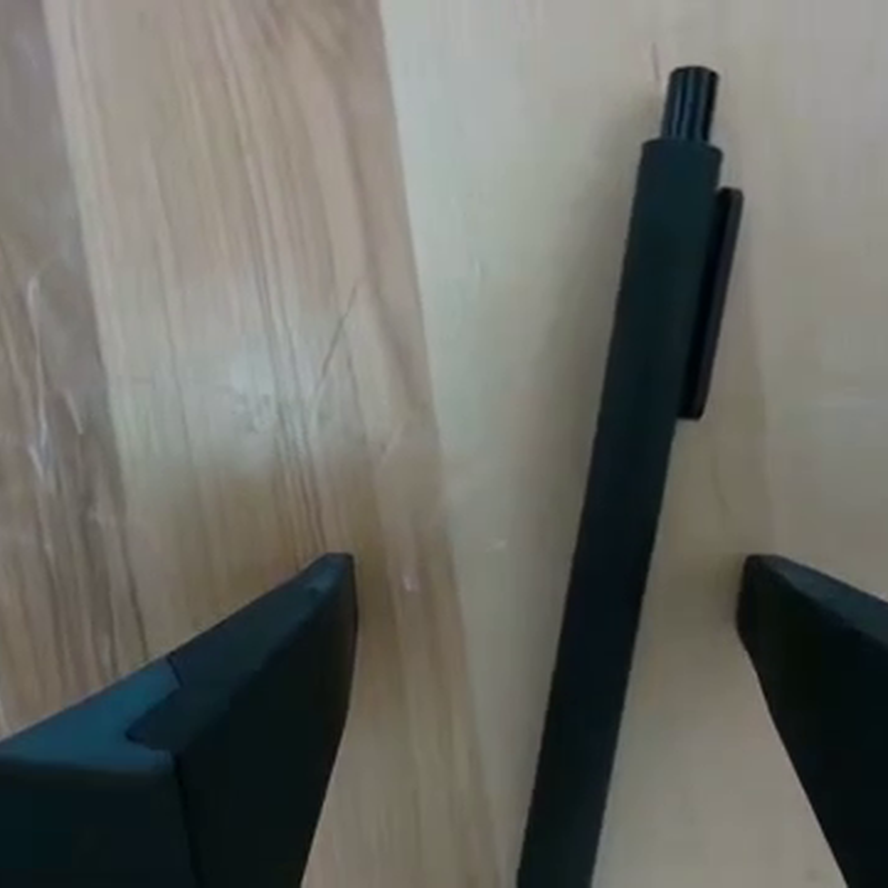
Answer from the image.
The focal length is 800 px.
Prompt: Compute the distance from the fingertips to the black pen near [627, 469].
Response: My estimate: 2.2cm.

